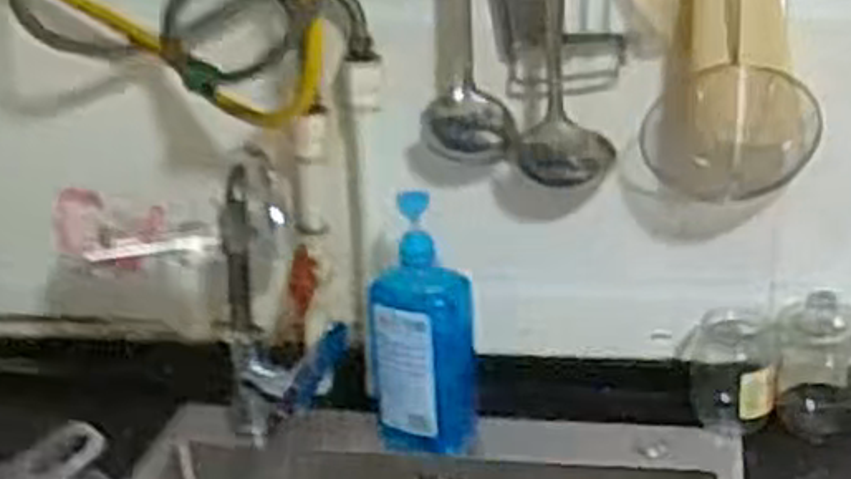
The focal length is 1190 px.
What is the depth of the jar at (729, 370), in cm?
121.6
